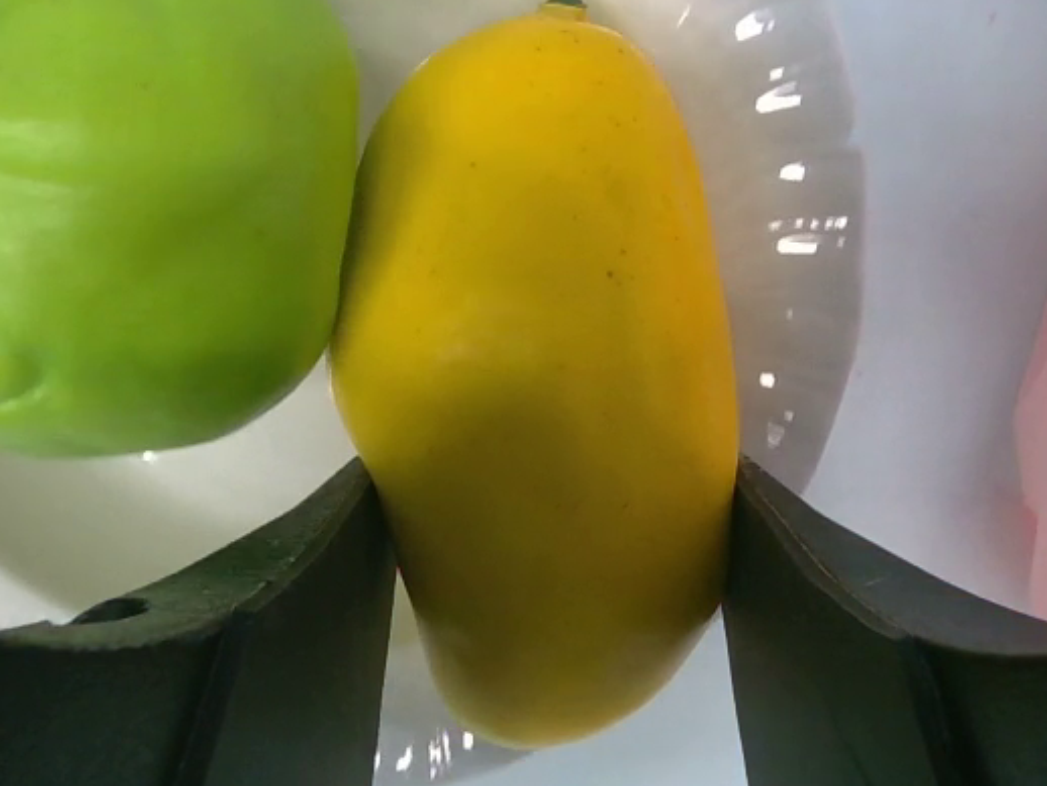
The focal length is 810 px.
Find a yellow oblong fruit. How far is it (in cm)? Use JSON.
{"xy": [538, 393], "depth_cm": 10.7}
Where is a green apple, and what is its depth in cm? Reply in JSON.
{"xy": [134, 69], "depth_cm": 8.0}
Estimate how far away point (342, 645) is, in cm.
10.3
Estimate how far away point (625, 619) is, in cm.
11.6
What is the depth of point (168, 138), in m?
0.082
